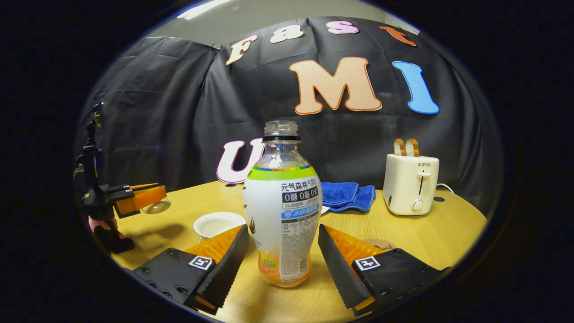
- point (207, 224) depth from viewpoint: 8.1 in
- foreground pick, point (211, 73) vs point (175, 233): point (175, 233)
- point (206, 220) z-depth: 8.5 in
- depth at point (288, 223): 3.7 in
- point (239, 250) depth from viewpoint: 4.0 in
- lens-to-point (332, 110) distance: 22.6 in
- distance point (211, 73) to point (332, 110): 40.2 in
